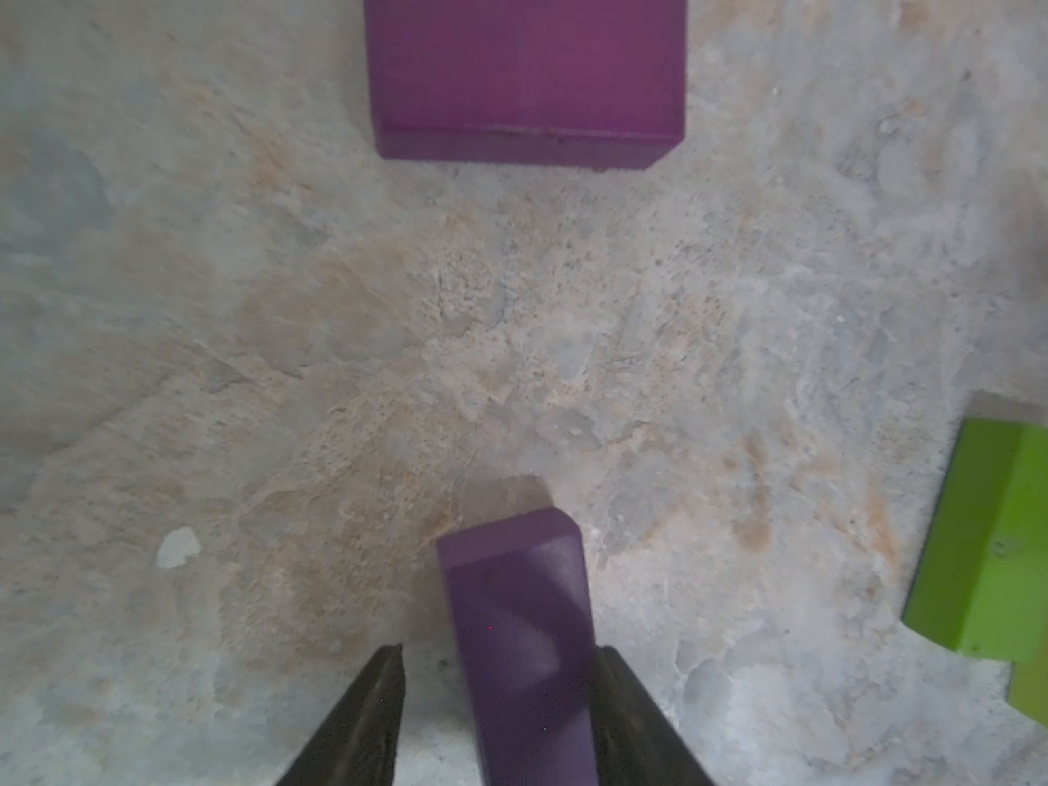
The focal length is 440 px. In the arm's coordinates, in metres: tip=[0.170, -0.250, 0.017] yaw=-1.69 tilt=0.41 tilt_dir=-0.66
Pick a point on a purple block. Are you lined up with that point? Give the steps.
Purple block: pixel (513, 563)
Spot straight below the gripper: (498, 662)
Gap right in the image ~ 0.002 m
Gap up in the image ~ 0.024 m
Image right, in the arm's axes = (cos(yaw), sin(yaw)) = (cos(-1.69), sin(-1.69)) = (-0.119, -0.993)
Image up, in the arm's axes = (-sin(yaw), cos(yaw)) = (0.993, -0.119)
Move = gap right * image right + gap up * image up = 0.002 * (-0.119, -0.993) + 0.024 * (0.993, -0.119) = (0.024, -0.005) m
New position = tip + move = (0.170, -0.250) + (0.024, -0.005) = (0.194, -0.255) m
Distance to move = sqrt(0.024**2 + (-0.005)**2) = 0.025 m
Lined up (within 0.02 m)? 0.025 >= 0.02, so no
